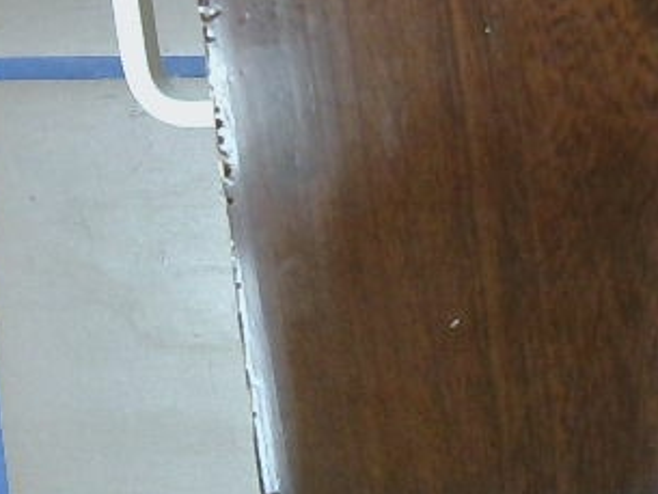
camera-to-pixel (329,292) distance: 0.233 m
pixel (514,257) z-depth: 0.226 m
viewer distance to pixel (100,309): 0.473 m
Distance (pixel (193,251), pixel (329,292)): 0.235 m
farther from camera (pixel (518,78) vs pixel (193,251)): pixel (193,251)
